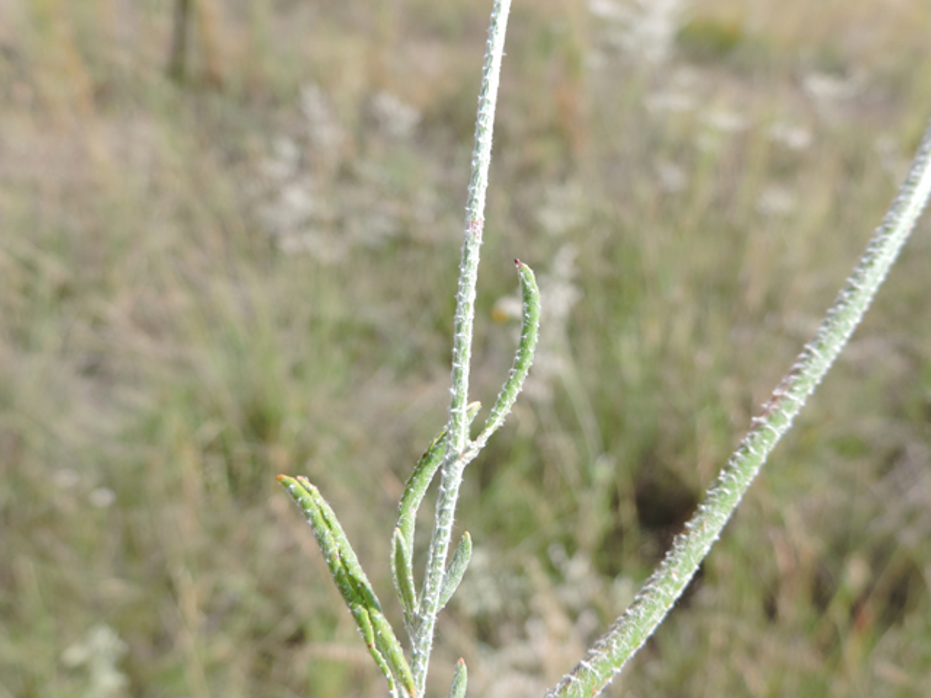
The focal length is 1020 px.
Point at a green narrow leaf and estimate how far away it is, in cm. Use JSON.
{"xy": [520, 355], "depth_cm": 10.8}
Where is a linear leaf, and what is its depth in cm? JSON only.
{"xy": [456, 569], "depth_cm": 11.7}
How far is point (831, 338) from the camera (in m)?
0.107
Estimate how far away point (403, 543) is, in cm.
11.5
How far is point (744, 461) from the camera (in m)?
0.108
